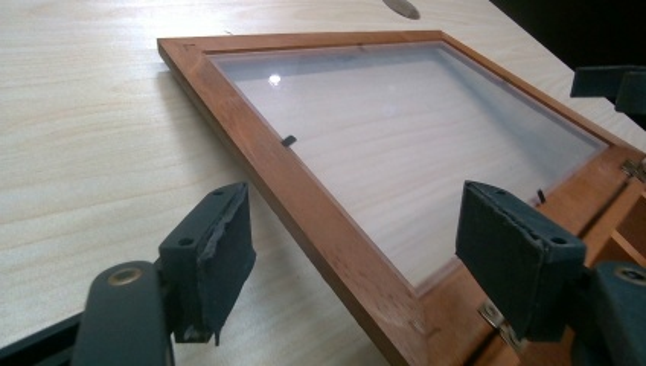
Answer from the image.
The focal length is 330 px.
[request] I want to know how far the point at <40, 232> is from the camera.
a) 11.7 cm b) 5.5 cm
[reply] a)
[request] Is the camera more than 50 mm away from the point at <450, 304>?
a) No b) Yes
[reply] b)
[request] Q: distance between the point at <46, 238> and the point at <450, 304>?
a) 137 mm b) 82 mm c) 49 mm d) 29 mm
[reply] a)
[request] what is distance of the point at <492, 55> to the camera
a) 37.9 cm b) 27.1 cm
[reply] a)
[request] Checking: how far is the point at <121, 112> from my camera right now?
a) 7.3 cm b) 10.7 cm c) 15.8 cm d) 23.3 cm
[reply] c)
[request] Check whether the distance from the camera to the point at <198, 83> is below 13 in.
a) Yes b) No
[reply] a)
